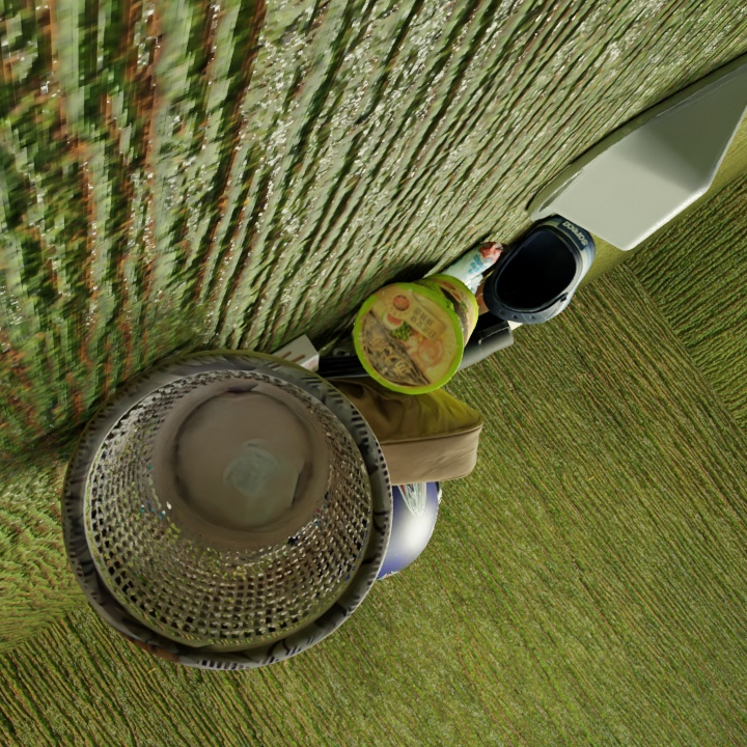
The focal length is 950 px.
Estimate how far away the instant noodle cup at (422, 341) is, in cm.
96.8
